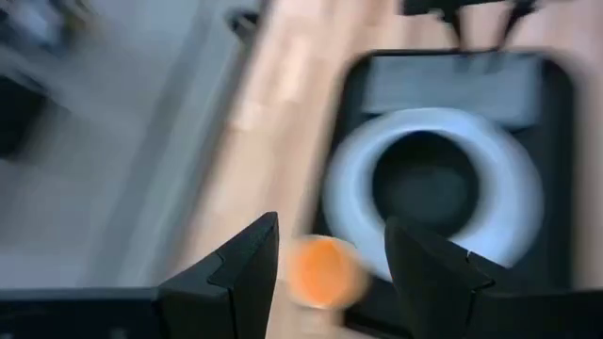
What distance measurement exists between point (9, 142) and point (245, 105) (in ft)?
8.396

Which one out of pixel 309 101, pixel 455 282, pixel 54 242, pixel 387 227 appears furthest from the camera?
pixel 54 242

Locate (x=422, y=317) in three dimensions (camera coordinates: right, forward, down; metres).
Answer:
(0.031, 0.079, 0.038)

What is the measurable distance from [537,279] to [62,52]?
3637 mm

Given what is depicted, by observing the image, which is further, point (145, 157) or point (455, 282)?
point (145, 157)

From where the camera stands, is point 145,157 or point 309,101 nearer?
point 309,101

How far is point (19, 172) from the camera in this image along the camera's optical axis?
7.681ft

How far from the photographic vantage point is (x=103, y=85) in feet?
7.876

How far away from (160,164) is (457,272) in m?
2.090

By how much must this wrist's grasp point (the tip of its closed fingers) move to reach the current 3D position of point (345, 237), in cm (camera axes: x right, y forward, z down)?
(5.3, 35.7, 8.1)

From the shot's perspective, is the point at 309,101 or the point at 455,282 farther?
the point at 309,101

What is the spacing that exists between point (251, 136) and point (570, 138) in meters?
0.506

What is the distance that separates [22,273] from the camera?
1977mm

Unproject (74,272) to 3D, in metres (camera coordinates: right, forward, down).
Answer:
(-1.406, 1.851, 0.618)

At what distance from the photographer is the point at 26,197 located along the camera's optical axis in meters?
2.219

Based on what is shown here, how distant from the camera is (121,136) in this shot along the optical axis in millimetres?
2136

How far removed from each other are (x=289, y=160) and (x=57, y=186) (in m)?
2.367

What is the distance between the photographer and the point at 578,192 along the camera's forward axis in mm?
394

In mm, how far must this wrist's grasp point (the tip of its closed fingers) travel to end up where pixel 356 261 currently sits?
309

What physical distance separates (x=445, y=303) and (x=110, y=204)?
227.6 cm

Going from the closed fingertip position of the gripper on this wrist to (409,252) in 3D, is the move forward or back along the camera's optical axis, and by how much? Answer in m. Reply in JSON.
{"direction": "back", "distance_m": 0.025}

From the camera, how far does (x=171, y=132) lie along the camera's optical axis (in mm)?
1995

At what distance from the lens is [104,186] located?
201.8 centimetres

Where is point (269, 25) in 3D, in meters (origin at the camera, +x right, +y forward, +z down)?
(-0.077, 0.685, -0.329)

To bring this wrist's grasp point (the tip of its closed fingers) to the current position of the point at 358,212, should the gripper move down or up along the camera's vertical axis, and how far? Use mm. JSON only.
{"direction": "down", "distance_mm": 43}

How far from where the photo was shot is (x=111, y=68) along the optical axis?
2.438 metres

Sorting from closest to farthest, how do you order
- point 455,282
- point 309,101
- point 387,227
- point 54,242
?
point 455,282
point 387,227
point 309,101
point 54,242
